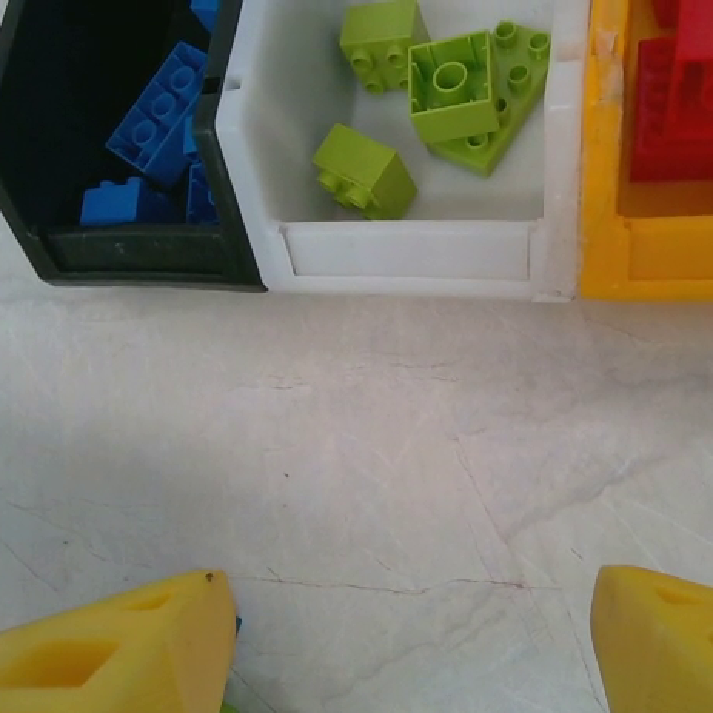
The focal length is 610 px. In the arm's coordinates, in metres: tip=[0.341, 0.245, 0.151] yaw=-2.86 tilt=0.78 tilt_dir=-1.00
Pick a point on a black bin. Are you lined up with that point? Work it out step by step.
Black bin: at (74, 62)
Where the gripper would land if lowered vertically: (515, 569)
Error right in the picture ~ -0.181 m
Error up in the picture ~ 0.226 m
Picture right, in the arm's axes = (cos(yaw), sin(yaw)) = (cos(-2.86), sin(-2.86)) = (-0.961, -0.278)
Picture up, in the arm's axes = (-sin(yaw), cos(yaw)) = (0.278, -0.961)
Move = error right * picture right + error up * picture up = -0.181 * (-0.961, -0.278) + 0.226 * (0.278, -0.961) = (0.237, -0.167) m
Target = tip + move = (0.341, 0.245) + (0.237, -0.167) = (0.578, 0.078) m
Length of the move = sqrt(0.237**2 + (-0.167)**2) = 0.290 m
Lined up (within 0.02 m)? 0.290 >= 0.02, so no
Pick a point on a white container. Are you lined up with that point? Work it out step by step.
White container: at (495, 237)
Where the gripper would land if lowered vertically: (515, 569)
Error right in the picture ~ 0.007 m (measured parallel to the ground, though from here the point appears left of the landing spot)
Error up in the picture ~ 0.106 m
Picture right, in the arm's axes = (cos(yaw), sin(yaw)) = (cos(-2.86), sin(-2.86)) = (-0.961, -0.278)
Picture up, in the arm's axes = (-sin(yaw), cos(yaw)) = (0.278, -0.961)
Move = error right * picture right + error up * picture up = 0.007 * (-0.961, -0.278) + 0.106 * (0.278, -0.961) = (0.023, -0.104) m
Target = tip + move = (0.341, 0.245) + (0.023, -0.104) = (0.364, 0.141) m
Length of the move = sqrt(0.023**2 + (-0.104)**2) = 0.107 m
Lined up (within 0.02 m)? 0.107 >= 0.02, so no
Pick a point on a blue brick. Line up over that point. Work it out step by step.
Blue brick: at (111, 204)
Where the gripper would land if lowered vertically: (515, 569)
Error right in the picture ~ -0.166 m
Error up in the picture ~ 0.158 m
Picture right, in the arm's axes = (cos(yaw), sin(yaw)) = (cos(-2.86), sin(-2.86)) = (-0.961, -0.278)
Picture up, in the arm's axes = (-sin(yaw), cos(yaw)) = (0.278, -0.961)
Move = error right * picture right + error up * picture up = -0.166 * (-0.961, -0.278) + 0.158 * (0.278, -0.961) = (0.203, -0.106) m
Target = tip + move = (0.341, 0.245) + (0.203, -0.106) = (0.544, 0.139) m
Length of the move = sqrt(0.203**2 + (-0.106)**2) = 0.229 m
Lined up to begin with (within 0.02 m)? 0.229 >= 0.02, so no
